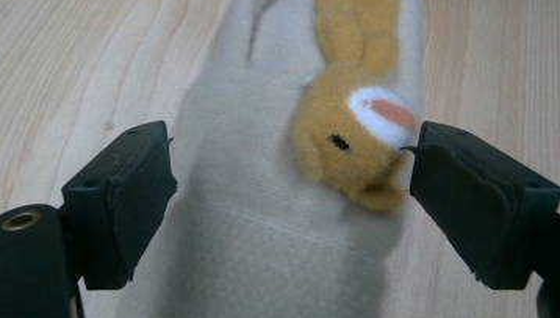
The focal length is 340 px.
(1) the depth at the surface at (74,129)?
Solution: 5.7 inches
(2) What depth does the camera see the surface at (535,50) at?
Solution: 7.1 inches
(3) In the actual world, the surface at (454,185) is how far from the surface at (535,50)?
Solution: 5.9 inches
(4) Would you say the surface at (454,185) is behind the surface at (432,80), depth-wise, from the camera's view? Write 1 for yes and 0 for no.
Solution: 0
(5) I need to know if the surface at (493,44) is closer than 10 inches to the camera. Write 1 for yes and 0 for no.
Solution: 1
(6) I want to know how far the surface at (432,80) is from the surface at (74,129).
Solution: 6.7 inches
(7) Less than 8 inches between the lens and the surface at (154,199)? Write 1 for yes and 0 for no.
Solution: 1
